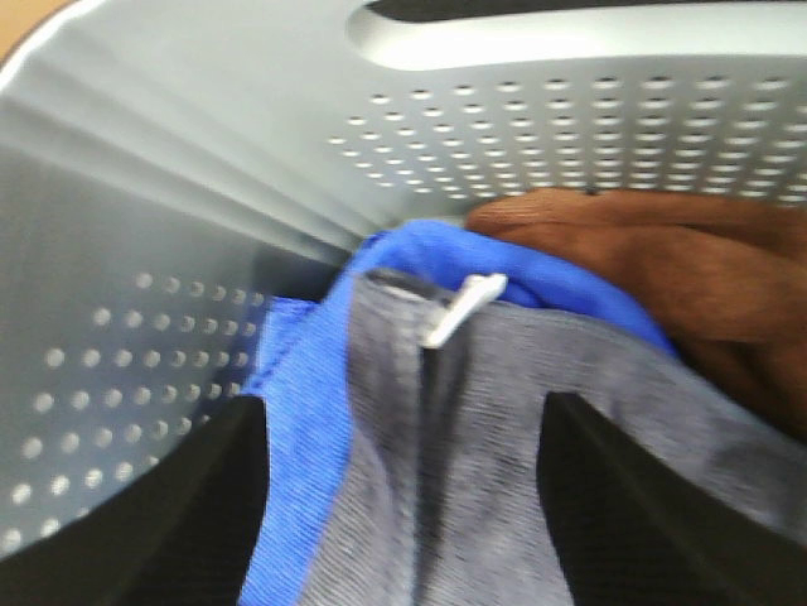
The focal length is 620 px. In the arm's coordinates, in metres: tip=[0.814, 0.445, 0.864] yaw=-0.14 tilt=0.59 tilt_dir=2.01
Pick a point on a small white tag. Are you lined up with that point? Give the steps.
Small white tag: pixel (459, 306)
Spot straight below the gripper: (455, 416)
Offset right in the picture: about 0.005 m
Offset up in the picture: about 0.027 m
Picture right, in the arm's axes = (cos(yaw), sin(yaw)) = (cos(-0.14), sin(-0.14)) = (0.990, -0.140)
Picture up, in the arm's axes = (-sin(yaw), cos(yaw)) = (0.140, 0.990)
Move = offset right * picture right + offset up * picture up = 0.005 * (0.990, -0.140) + 0.027 * (0.140, 0.990) = (0.009, 0.026) m
New position = tip + move = (0.814, 0.445) + (0.009, 0.026) = (0.823, 0.471) m
Distance to move = sqrt(0.009^2 + 0.026^2) = 0.028 m
Lined up (within 0.02 m)? 0.028 >= 0.02, so no
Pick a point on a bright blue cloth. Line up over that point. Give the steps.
Bright blue cloth: pixel (303, 417)
Spot straight below the gripper: (455, 416)
Offset right in the picture: about -0.044 m
Offset up in the picture: about -0.002 m
Picture right, in the arm's axes = (cos(yaw), sin(yaw)) = (cos(-0.14), sin(-0.14)) = (0.990, -0.140)
Picture up, in the arm's axes = (-sin(yaw), cos(yaw)) = (0.140, 0.990)
Move = offset right * picture right + offset up * picture up = -0.044 * (0.990, -0.140) + (-0.002) * (0.140, 0.990) = (-0.044, 0.004) m
New position = tip + move = (0.814, 0.445) + (-0.044, 0.004) = (0.770, 0.449) m
Distance to move = sqrt((-0.044)^2 + 0.004^2) = 0.044 m
Lined up before moving (within 0.02 m)? 0.044 >= 0.02, so no
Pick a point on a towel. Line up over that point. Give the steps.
Towel: pixel (479, 443)
Spot straight below the gripper: (455, 416)
Offset right in the picture: about 0.005 m
Offset up in the picture: about -0.007 m
Picture right, in the arm's axes = (cos(yaw), sin(yaw)) = (cos(-0.14), sin(-0.14)) = (0.990, -0.140)
Picture up, in the arm's axes = (-sin(yaw), cos(yaw)) = (0.140, 0.990)
Move = offset right * picture right + offset up * picture up = 0.005 * (0.990, -0.140) + (-0.007) * (0.140, 0.990) = (0.004, -0.008) m
New position = tip + move = (0.814, 0.445) + (0.004, -0.008) = (0.818, 0.437) m
Distance to move = sqrt(0.004^2 + (-0.008)^2) = 0.009 m
Lined up before moving (within 0.02 m)? 0.009 < 0.02, so yes
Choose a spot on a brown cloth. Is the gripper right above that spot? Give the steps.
Brown cloth: pixel (681, 265)
Spot straight below the gripper: (455, 416)
Offset right in the picture: about 0.059 m
Offset up in the picture: about 0.043 m
Picture right, in the arm's axes = (cos(yaw), sin(yaw)) = (cos(-0.14), sin(-0.14)) = (0.990, -0.140)
Picture up, in the arm's axes = (-sin(yaw), cos(yaw)) = (0.140, 0.990)
Move = offset right * picture right + offset up * picture up = 0.059 * (0.990, -0.140) + 0.043 * (0.140, 0.990) = (0.064, 0.034) m
New position = tip + move = (0.814, 0.445) + (0.064, 0.034) = (0.878, 0.479) m
Distance to move = sqrt(0.064^2 + 0.034^2) = 0.072 m
Lined up (within 0.02 m)? 0.072 >= 0.02, so no
